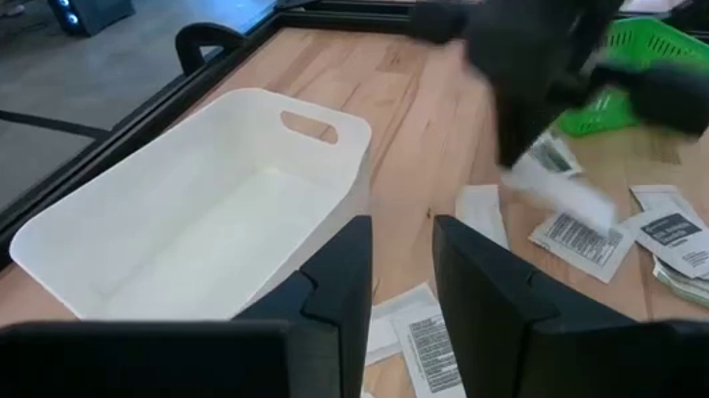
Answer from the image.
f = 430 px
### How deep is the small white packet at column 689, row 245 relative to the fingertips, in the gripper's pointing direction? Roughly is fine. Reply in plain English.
The forward distance from the fingertips along the approach axis to the small white packet at column 689, row 245 is 163mm.

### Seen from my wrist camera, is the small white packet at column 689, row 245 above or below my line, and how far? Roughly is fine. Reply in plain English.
The up/down offset of the small white packet at column 689, row 245 from the tool axis, in the gripper frame, is 100mm down.

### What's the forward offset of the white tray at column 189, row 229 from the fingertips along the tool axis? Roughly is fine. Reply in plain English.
Depth-wise, along the approach, the white tray at column 189, row 229 lies in front of the fingers by 211mm.

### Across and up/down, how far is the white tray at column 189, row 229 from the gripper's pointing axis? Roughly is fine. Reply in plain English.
To line the gripper up with the white tray at column 189, row 229 in its own frame, it should move 153mm left and 114mm down.

